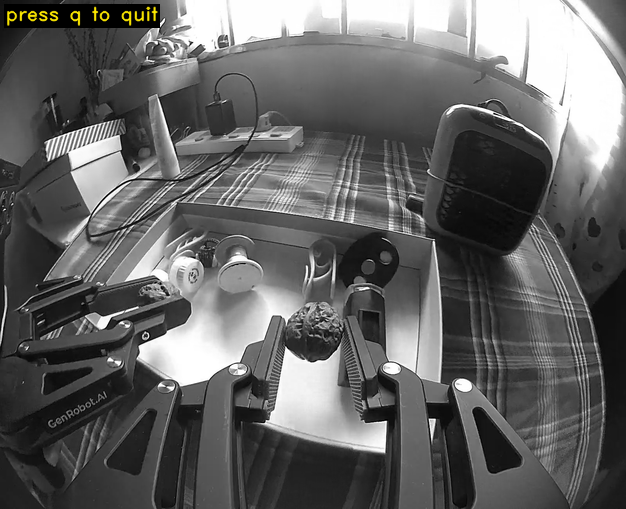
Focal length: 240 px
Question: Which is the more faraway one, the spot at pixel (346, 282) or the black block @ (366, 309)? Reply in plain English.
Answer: The spot at pixel (346, 282), I'd say.

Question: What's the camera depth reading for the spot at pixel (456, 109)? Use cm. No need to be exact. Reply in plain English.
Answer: The camera is 14 centimetres from the spot at pixel (456, 109).

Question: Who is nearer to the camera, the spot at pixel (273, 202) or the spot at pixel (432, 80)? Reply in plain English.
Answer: The spot at pixel (273, 202) is the nearer one.

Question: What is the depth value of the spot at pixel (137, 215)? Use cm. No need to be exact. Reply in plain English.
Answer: It's 27 centimetres away.

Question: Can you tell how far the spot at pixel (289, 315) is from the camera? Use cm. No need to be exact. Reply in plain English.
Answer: That's 17 centimetres.

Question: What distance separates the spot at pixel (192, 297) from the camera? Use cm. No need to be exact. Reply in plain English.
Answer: Close to 18 centimetres.

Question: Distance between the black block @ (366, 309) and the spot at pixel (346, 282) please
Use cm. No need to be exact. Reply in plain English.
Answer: About 4 centimetres apart.

